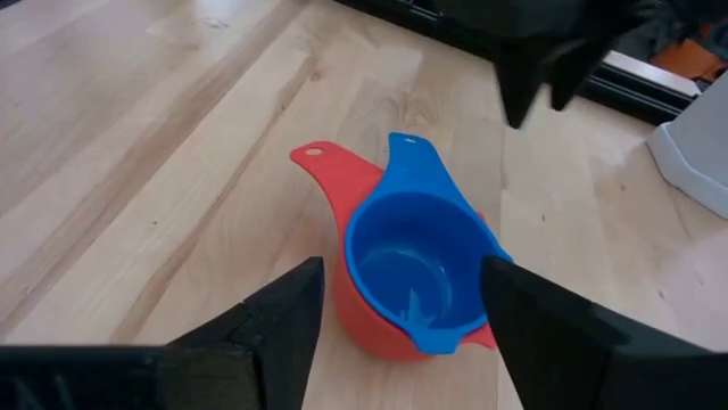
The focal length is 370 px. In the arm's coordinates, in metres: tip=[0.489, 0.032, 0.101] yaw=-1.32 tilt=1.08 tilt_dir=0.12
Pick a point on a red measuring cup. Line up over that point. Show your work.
Red measuring cup: at (366, 328)
Spot straight below the gripper: (337, 374)
Offset right in the picture ≈ 0.009 m
Offset up in the picture ≈ 0.015 m
Picture right, in the arm's axes = (cos(yaw), sin(yaw)) = (cos(-1.32), sin(-1.32)) = (0.248, -0.969)
Picture up, in the arm's axes = (-sin(yaw), cos(yaw)) = (0.969, 0.248)
Move = offset right × picture right + offset up × picture up = 0.009 × (0.248, -0.969) + 0.015 × (0.969, 0.248) = (0.017, -0.005) m
Goal = tip + move = (0.489, 0.032) + (0.017, -0.005) = (0.506, 0.027) m
Length of the move = √(0.017² + (-0.005)²) = 0.018 m
Already lined up (within 0.02 m)? 0.018 < 0.02, so yes
